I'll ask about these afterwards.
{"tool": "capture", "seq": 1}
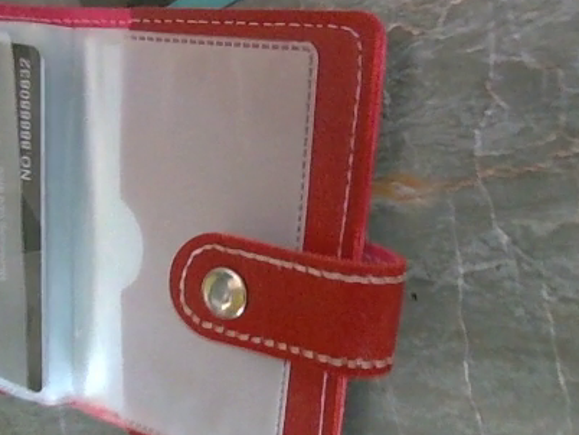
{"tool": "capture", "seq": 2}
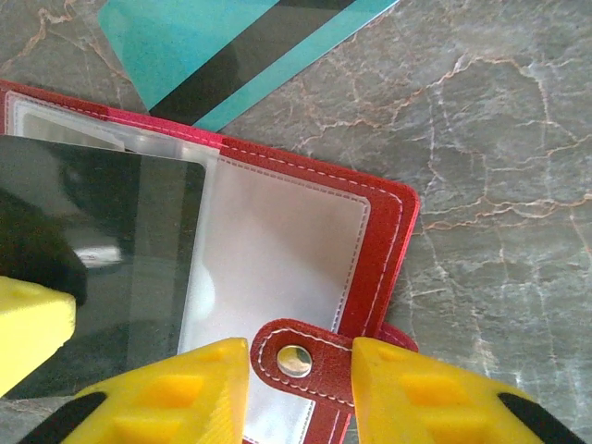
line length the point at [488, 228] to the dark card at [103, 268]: 11.2cm.
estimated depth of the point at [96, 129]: 12.0cm.
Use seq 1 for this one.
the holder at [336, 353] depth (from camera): 9.9cm.
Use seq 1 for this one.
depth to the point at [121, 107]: 12.7cm.
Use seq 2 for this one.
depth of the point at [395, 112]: 9.4cm.
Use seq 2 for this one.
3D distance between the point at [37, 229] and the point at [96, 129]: 3.8cm.
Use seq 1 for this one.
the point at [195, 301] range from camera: 11.0cm.
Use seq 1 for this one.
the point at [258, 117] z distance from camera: 11.1cm.
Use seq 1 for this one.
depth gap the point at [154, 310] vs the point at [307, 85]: 2.6cm.
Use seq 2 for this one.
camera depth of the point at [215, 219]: 11.3cm.
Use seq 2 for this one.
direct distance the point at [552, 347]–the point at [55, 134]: 16.8cm.
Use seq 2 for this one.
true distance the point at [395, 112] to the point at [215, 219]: 6.1cm.
